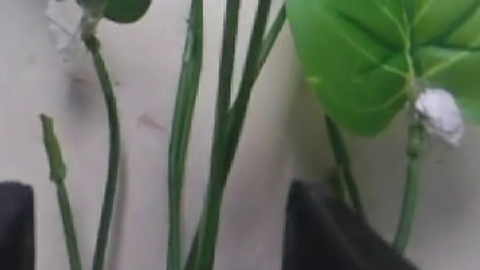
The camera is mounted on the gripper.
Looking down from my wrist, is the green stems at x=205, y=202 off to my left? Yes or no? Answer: No.
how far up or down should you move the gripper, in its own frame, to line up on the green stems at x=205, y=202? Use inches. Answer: Down 2.1 inches.
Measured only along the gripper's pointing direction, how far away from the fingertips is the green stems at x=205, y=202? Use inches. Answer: 3.5 inches.
